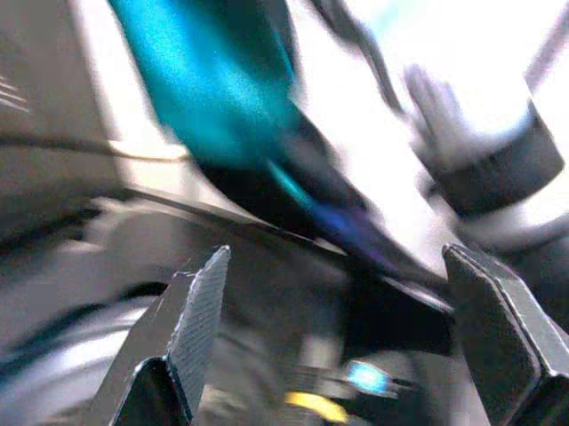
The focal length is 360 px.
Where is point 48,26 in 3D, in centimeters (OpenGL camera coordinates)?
(-20.3, 15.8, -30.6)

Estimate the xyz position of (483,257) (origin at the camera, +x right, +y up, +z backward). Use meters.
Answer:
(0.049, -0.011, -0.090)

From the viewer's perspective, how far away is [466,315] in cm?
9.0

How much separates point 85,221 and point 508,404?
1.321 feet

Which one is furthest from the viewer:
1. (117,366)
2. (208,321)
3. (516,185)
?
(516,185)

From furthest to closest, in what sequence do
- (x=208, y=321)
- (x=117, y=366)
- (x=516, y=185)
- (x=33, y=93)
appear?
(x=33, y=93)
(x=516, y=185)
(x=208, y=321)
(x=117, y=366)

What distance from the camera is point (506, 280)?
0.081 metres

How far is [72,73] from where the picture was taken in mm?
333

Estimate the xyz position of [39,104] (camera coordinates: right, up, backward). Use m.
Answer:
(-0.219, 0.095, -0.318)

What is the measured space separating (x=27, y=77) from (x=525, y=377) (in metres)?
0.383

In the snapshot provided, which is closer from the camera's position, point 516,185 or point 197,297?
point 197,297

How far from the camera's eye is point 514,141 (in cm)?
17.3

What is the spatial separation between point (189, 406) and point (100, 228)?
0.357m

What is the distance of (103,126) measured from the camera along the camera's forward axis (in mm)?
370

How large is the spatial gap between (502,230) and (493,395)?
0.476 feet

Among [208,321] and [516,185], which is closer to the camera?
[208,321]

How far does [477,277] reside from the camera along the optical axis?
85mm

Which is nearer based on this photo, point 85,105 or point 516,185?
point 516,185

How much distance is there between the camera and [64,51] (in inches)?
12.68

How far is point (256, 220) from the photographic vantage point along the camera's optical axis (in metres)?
0.376

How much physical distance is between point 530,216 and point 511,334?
5.71 inches

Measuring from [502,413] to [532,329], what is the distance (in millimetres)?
19

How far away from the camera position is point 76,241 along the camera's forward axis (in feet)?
1.224
